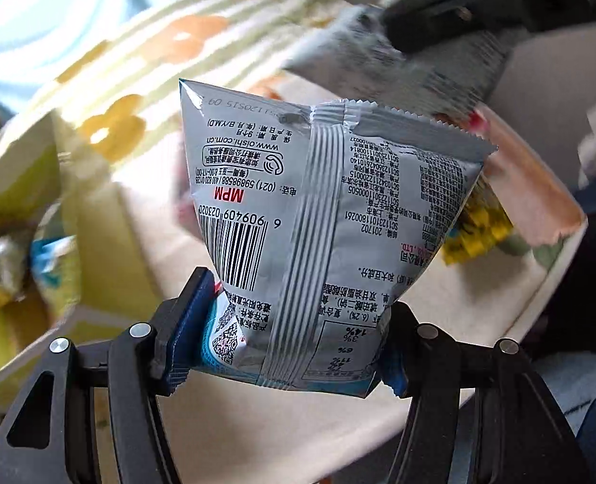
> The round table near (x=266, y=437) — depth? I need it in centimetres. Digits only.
22.3
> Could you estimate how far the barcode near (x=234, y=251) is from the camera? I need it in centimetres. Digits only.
7.3
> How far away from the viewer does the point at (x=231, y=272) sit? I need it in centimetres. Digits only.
7.4
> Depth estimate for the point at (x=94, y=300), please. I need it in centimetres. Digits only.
15.7
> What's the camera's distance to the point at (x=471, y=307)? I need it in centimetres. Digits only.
24.0
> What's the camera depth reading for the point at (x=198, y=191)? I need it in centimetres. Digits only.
7.5
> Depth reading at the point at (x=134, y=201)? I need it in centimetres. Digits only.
30.8
